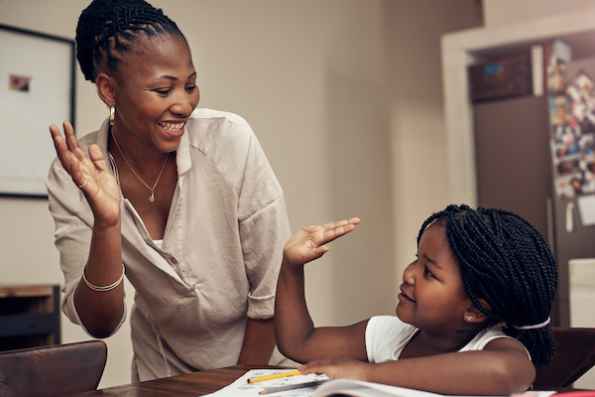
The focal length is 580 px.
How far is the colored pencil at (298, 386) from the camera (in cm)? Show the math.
Edge pixels: (260, 391), (329, 380)
Actual span parallel to the image plane: about 8.8 cm
Span in pixels = sqrt((329 - 260)^2 + (391 - 380)^2) = 70 px
Depth = focal length * actual span / span in pixels = 580 * 8.8 / 70 = 72.9 cm
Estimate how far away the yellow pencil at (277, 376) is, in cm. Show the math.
Edge pixels: (247, 381), (300, 372)
Actual span parallel to the image plane: about 7.5 cm
Span in pixels = sqrt((300 - 247)^2 + (381 - 372)^2) = 54 px
Depth = focal length * actual span / span in pixels = 580 * 7.5 / 54 = 80.6 cm
